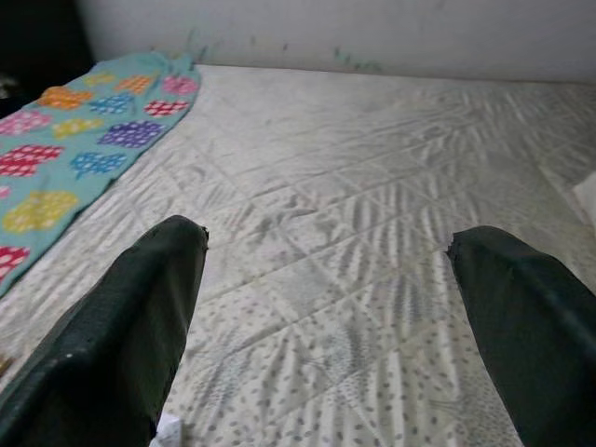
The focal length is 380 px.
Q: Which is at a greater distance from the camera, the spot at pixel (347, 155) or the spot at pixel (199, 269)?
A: the spot at pixel (347, 155)
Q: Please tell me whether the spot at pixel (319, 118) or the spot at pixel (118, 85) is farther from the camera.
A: the spot at pixel (118, 85)
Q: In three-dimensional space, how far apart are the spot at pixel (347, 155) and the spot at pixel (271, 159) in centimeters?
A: 17.4 centimetres
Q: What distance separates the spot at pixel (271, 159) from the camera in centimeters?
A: 85.9 centimetres
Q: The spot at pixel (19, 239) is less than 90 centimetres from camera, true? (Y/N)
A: Y
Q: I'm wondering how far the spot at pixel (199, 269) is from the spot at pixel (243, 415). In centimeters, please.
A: 38.4 centimetres
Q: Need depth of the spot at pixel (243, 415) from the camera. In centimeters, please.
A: 42.2 centimetres
